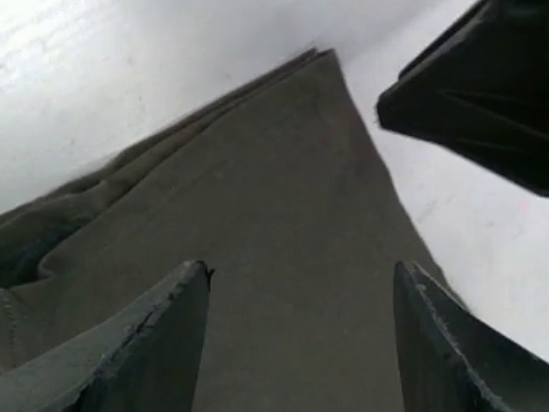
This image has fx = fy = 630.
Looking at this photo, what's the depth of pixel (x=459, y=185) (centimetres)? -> I'd estimate 33.5 cm.
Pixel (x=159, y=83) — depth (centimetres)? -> Maybe 25.5 cm.
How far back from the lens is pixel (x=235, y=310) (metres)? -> Estimated at 0.280 m.
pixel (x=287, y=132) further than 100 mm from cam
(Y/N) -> Y.
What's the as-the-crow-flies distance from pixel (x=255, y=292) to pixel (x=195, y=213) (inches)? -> Roughly 1.8 in in a straight line.
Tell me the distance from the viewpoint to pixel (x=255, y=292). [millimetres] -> That's 283 mm.
